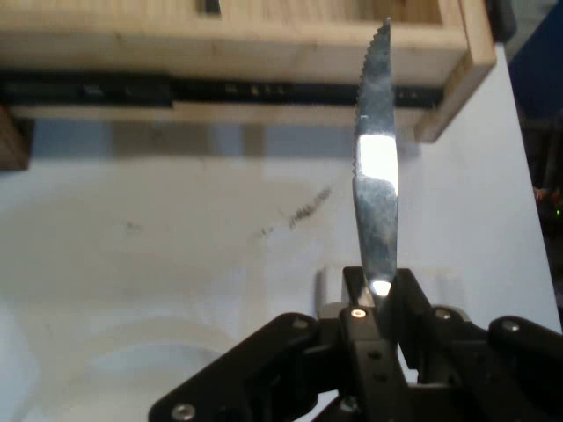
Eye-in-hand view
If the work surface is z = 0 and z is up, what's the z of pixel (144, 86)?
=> 6.9 centimeters
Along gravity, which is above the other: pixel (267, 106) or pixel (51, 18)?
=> Pixel (51, 18)
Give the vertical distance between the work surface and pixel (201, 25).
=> 11.2 centimeters
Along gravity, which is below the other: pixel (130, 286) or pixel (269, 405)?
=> Pixel (130, 286)
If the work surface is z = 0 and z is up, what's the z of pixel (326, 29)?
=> 11.3 centimeters
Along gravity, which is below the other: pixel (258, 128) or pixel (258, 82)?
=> Pixel (258, 128)
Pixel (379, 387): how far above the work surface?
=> 25.6 centimeters
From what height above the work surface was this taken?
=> 36.1 centimeters
